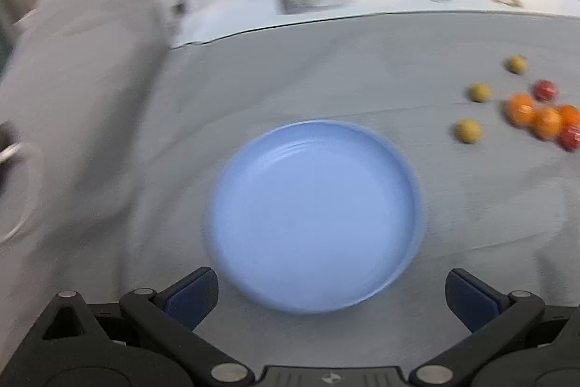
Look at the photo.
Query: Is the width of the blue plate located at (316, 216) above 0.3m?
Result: no
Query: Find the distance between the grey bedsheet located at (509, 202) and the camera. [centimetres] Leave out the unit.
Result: 33.2
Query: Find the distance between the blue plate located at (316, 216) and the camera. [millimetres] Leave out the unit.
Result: 337
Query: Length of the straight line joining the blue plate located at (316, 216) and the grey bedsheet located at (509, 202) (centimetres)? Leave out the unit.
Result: 20.0
